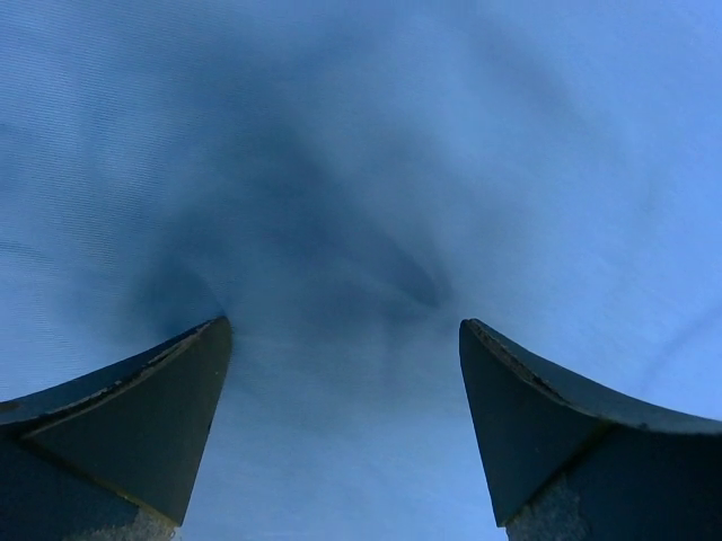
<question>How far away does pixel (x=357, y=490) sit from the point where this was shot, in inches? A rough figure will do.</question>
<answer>7 inches</answer>
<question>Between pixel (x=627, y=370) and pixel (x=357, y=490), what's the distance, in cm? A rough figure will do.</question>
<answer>12 centimetres</answer>
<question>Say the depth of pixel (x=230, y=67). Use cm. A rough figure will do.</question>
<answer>12 centimetres</answer>
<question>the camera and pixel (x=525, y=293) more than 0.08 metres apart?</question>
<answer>yep</answer>
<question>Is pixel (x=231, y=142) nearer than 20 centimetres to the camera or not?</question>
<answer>yep</answer>
